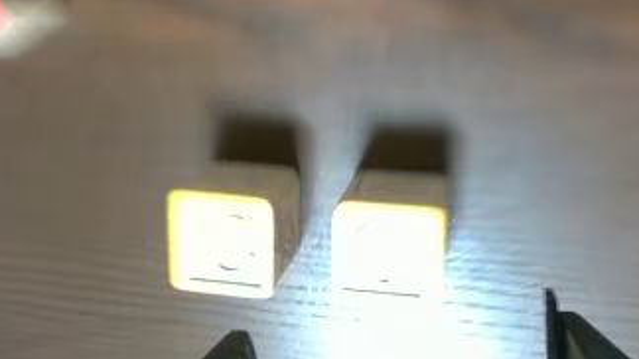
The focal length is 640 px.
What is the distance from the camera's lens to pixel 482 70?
184 millimetres

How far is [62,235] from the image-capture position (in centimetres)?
23.3

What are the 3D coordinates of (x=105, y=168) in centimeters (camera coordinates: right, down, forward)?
(-7.0, -0.4, 22.2)

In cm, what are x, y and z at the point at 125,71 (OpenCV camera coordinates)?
(-6.1, -3.5, 21.1)

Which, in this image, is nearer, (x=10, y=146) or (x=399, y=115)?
(x=399, y=115)

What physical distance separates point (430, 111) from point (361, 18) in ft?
0.113

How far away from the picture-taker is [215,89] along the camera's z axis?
0.673ft

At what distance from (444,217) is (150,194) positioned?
10.3 cm

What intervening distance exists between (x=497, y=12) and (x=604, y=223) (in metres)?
0.072

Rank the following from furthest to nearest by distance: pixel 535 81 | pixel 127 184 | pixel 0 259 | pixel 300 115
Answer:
1. pixel 0 259
2. pixel 127 184
3. pixel 300 115
4. pixel 535 81

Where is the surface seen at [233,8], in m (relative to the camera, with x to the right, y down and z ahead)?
(-0.026, -0.052, 0.197)

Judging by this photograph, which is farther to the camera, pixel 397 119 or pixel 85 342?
pixel 85 342

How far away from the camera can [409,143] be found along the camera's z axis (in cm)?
19.5

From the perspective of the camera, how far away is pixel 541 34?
0.177m

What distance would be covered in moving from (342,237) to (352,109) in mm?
43

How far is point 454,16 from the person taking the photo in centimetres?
18.2

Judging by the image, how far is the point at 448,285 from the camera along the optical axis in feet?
0.672

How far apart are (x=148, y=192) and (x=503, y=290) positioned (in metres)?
0.121

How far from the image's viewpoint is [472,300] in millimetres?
204

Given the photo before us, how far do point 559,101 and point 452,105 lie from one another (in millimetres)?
31

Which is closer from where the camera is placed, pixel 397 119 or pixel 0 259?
pixel 397 119

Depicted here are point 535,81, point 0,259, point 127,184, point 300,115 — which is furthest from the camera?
point 0,259

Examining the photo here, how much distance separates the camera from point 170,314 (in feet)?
0.762
